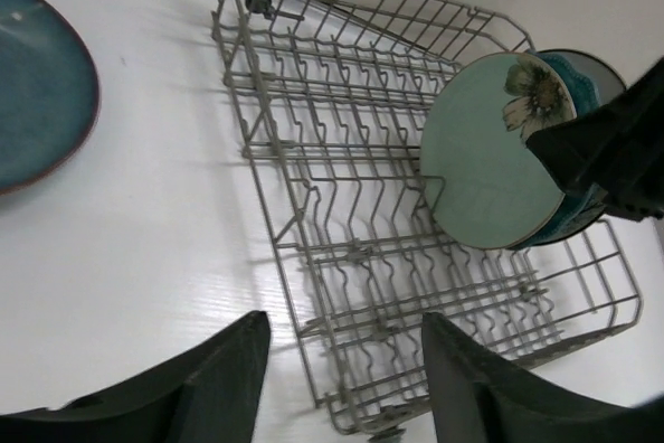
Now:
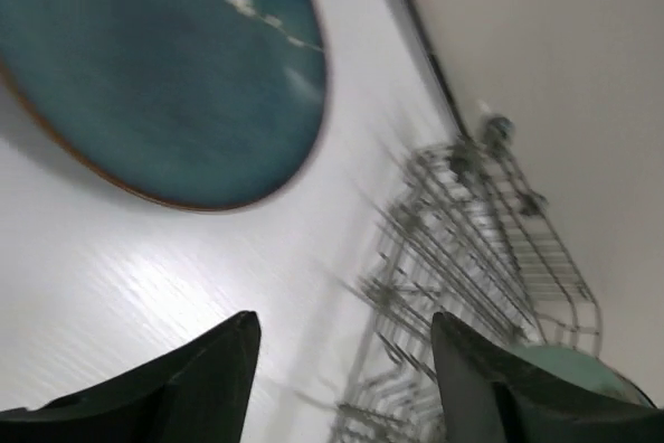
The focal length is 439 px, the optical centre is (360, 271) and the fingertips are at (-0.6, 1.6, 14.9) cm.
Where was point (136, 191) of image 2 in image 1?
out of view
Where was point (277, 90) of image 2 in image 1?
[31, 63]
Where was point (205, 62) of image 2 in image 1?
out of view
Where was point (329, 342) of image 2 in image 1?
[245, 210]
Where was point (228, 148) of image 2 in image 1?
[29, 129]
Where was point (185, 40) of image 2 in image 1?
out of view
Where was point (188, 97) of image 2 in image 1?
out of view
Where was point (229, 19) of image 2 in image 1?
out of view
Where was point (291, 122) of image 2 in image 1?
[62, 76]
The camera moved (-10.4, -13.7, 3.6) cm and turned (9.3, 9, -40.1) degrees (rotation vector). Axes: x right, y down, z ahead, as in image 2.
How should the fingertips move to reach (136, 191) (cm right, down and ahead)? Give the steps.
Match in image 1: out of view, so can't triangulate
Depth: about 24.1 cm
Right of the camera = (x - centre x) * depth / focal length = (136 - 360) * 24.1 / 439 = -12.3 cm
Down from the camera = (y - centre y) * depth / focal length = (191 - 271) * 24.1 / 439 = -4.4 cm
Offset = (right, down, depth) - fingertips = (-12.3, -4.4, 24.1) - (-0.6, 1.6, 14.9) = (-11.7, -6.0, 9.2) cm
Is that point where the fingertips would close? no
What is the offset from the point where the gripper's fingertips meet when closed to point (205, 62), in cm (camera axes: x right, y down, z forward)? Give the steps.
Match in image 1: out of view, so can't triangulate
Depth: about 28.7 cm
Right of the camera: about -10.3 cm
Down from the camera: about -13.8 cm
Offset = (right, down, depth) - fingertips = (-10.3, -13.8, 28.7) - (-0.6, 1.6, 14.9) = (-9.7, -15.4, 13.8) cm
Is that point where the fingertips would close? no
